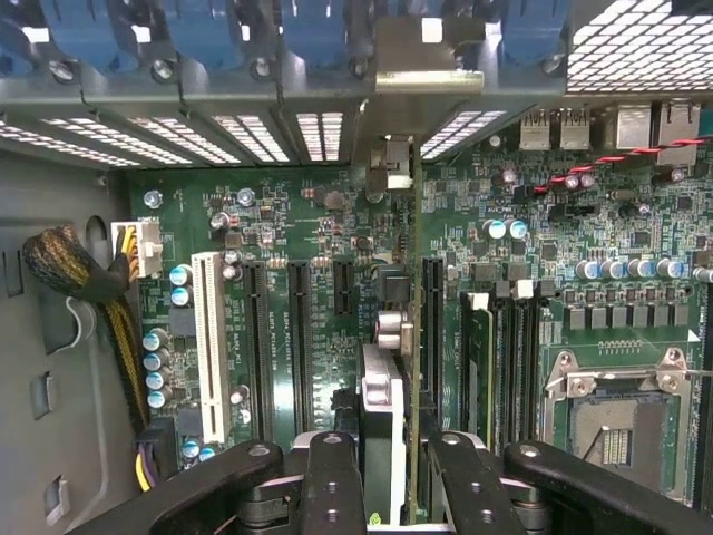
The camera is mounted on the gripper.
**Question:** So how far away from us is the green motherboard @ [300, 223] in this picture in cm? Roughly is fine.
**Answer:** It's roughly 20 cm from the lens.

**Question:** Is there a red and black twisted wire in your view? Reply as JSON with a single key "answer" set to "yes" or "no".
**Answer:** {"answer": "yes"}

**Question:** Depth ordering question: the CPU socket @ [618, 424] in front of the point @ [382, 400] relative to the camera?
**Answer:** nope

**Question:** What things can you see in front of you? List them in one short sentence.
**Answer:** I can see a green motherboard in a metal case, expansion slots, capacitors, a CPU socket, a bundle of cables, a circuit board seen edge-on and my black gripper.

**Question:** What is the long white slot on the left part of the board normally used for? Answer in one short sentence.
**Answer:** It is normally used for plugging an expansion card into the board.

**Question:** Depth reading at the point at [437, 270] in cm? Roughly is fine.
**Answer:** Somewhere near 20 cm.

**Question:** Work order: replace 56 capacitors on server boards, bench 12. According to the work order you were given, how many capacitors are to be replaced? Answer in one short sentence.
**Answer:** The work order calls for 56 capacitors to be replaced.

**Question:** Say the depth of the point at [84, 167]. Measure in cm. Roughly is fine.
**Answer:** That's 17 cm.

